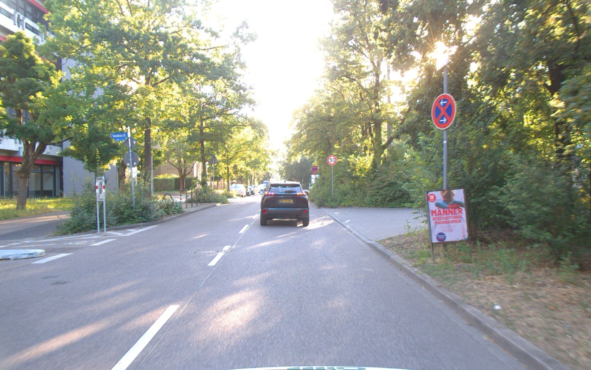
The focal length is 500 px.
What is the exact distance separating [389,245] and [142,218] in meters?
10.9

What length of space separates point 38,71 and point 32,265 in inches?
689

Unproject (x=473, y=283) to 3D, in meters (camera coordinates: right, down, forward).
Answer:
(2.39, 1.34, 6.86)

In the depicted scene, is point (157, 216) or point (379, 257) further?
point (157, 216)

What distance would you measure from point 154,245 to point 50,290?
534cm

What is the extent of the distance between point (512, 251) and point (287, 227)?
921 centimetres

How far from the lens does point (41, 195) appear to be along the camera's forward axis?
43.0 meters

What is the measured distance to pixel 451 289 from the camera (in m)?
6.90

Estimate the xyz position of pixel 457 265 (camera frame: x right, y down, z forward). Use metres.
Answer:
(2.63, 1.32, 8.30)

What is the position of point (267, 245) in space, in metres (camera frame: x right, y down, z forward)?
(-0.83, 1.50, 12.38)

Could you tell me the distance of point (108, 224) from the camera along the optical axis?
17.4m

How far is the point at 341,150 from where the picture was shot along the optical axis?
124 ft

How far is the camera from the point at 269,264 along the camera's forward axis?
9651 mm

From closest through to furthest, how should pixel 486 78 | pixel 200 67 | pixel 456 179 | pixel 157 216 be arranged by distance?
1. pixel 486 78
2. pixel 456 179
3. pixel 157 216
4. pixel 200 67

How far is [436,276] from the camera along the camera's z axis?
7661mm

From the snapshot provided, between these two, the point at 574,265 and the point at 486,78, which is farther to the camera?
the point at 486,78

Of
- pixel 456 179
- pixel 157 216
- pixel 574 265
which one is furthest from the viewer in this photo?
pixel 157 216

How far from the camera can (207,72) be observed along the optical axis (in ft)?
74.8

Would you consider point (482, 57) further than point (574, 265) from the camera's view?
Yes

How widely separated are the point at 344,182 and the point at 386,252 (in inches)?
888

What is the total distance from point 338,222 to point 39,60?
1391cm

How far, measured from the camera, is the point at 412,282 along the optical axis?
793cm

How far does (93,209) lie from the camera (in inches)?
677
